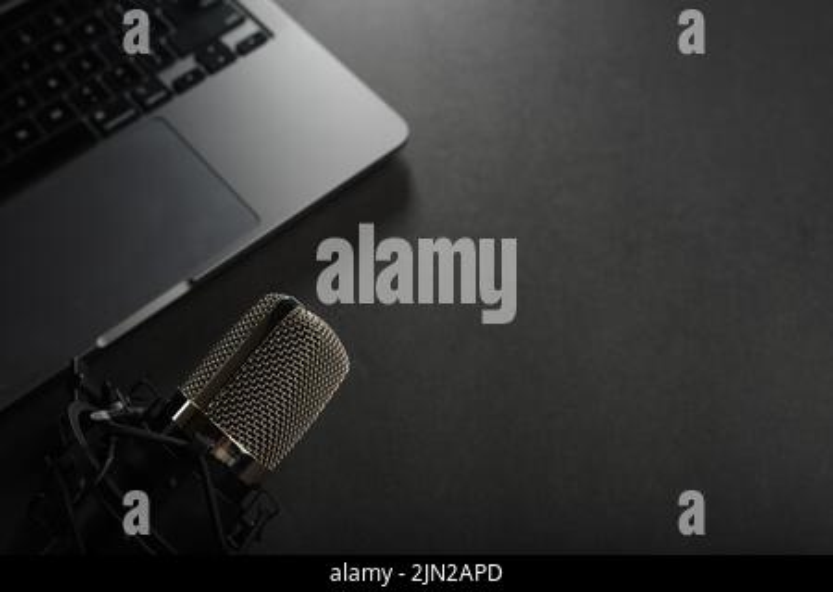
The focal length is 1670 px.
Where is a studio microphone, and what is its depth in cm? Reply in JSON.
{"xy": [191, 439], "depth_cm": 65.9}
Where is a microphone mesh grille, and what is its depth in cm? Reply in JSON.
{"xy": [282, 387], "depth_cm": 64.9}
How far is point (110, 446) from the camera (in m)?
0.662
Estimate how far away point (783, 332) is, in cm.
80.6
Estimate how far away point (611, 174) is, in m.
0.845
